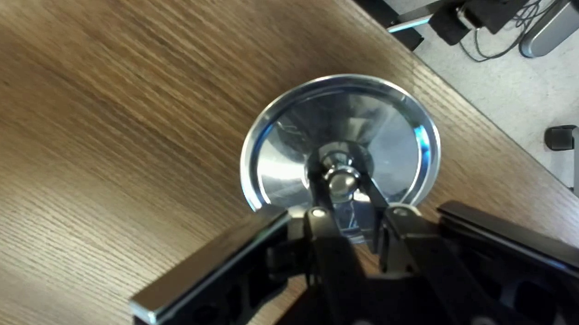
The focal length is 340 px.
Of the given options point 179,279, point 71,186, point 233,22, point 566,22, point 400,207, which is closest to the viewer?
point 179,279

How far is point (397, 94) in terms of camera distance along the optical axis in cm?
15.8

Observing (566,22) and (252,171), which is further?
(566,22)

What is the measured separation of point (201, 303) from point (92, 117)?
0.131 meters

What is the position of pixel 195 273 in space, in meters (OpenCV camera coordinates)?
(-0.026, 0.031, 0.093)

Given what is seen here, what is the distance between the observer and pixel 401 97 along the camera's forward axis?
0.158m

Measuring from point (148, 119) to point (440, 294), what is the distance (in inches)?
5.94

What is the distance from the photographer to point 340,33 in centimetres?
15.9

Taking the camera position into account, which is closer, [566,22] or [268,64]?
[268,64]

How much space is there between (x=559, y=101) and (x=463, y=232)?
1.019 meters

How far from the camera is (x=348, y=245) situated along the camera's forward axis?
100 millimetres

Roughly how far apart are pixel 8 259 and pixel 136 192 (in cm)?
9.0

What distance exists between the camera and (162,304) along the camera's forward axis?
0.269 ft

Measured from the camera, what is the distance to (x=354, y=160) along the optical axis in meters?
0.169

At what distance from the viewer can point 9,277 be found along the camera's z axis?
19.9 centimetres

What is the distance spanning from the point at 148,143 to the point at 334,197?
9.9 centimetres

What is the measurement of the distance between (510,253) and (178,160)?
0.149 meters

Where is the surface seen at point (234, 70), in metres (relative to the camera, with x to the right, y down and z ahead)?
(-0.027, -0.045, 0.164)

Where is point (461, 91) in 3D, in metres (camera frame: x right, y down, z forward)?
(0.446, -0.184, 0.875)

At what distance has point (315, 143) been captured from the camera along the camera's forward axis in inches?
6.56

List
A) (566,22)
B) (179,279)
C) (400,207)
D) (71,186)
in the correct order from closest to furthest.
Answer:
(179,279) < (400,207) < (71,186) < (566,22)

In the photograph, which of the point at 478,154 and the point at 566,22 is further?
the point at 566,22

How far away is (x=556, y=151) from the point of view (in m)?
0.898
